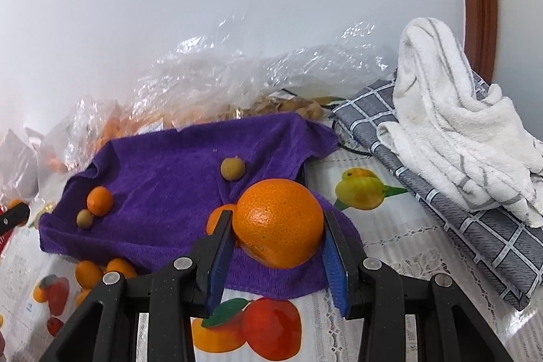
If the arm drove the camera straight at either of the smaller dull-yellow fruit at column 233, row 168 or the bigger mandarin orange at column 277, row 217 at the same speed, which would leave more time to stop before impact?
the smaller dull-yellow fruit
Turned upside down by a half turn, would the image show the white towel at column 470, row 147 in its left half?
yes
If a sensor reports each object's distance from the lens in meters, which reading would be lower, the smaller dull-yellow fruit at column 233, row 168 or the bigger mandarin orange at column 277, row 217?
the bigger mandarin orange
